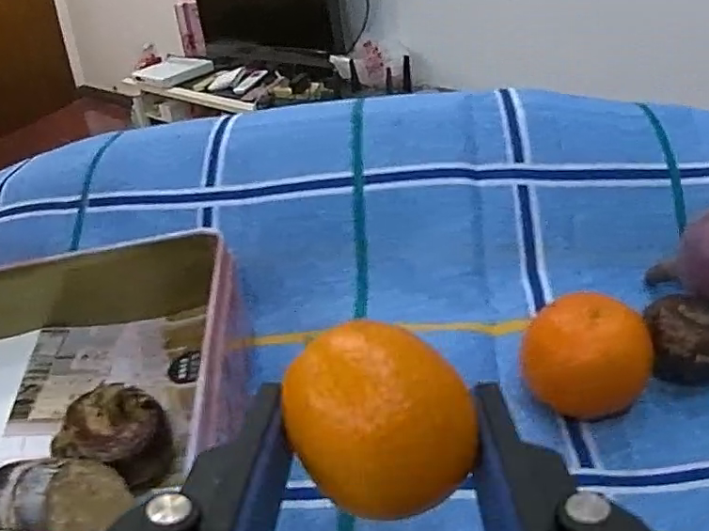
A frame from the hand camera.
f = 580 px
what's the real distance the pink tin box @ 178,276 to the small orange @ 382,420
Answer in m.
0.183 metres
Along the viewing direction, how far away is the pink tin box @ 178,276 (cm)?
25.3 centimetres
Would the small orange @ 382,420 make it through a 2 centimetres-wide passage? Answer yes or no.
No
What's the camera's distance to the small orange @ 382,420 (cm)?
9.6 centimetres
